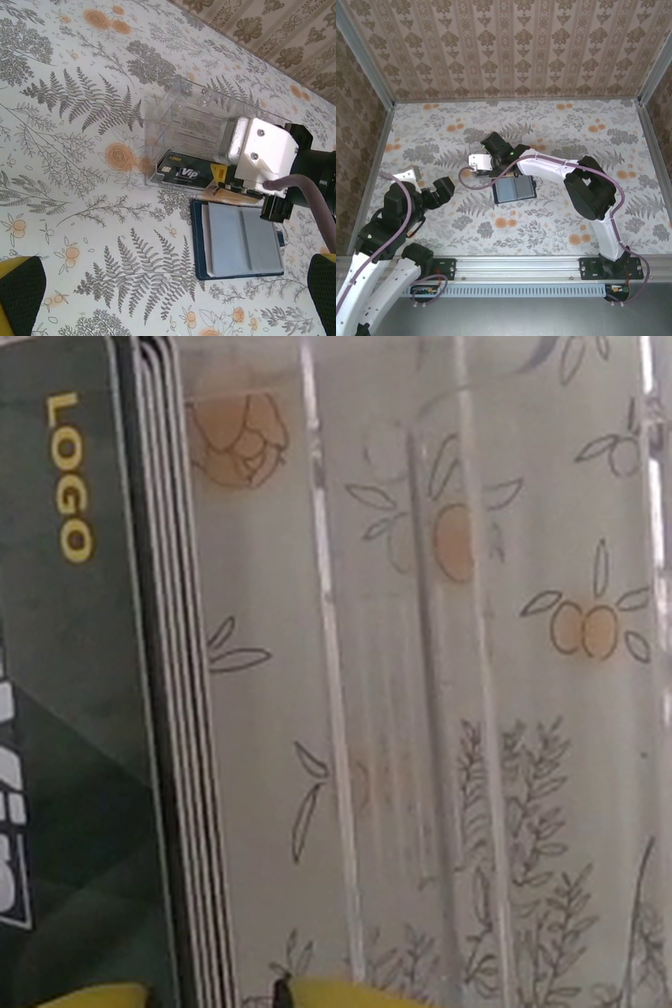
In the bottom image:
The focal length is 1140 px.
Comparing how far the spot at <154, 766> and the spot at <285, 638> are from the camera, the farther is the spot at <285, 638>.
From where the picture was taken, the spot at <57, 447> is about 0.10 m away.
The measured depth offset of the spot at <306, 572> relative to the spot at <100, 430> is 0.07 m.
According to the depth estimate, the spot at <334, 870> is 0.18 m from the camera.
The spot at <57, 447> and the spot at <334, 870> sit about 0.10 m from each other.
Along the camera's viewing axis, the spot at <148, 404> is 0.09 m out.
